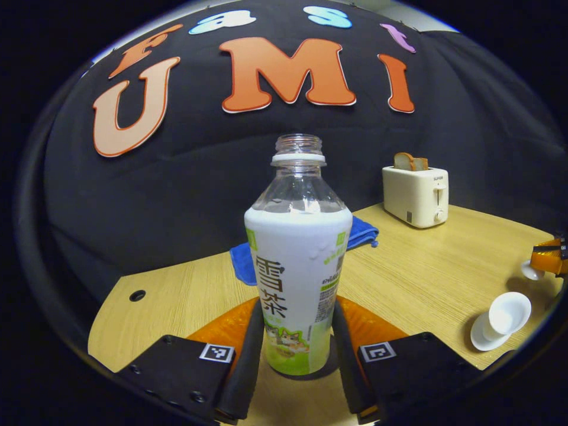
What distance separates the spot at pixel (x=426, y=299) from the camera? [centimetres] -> 17.4
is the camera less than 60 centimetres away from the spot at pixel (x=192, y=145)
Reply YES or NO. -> YES
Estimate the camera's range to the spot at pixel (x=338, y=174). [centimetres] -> 48.3
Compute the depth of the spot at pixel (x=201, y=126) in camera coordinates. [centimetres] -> 34.0
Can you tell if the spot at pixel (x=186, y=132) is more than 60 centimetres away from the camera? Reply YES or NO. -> NO
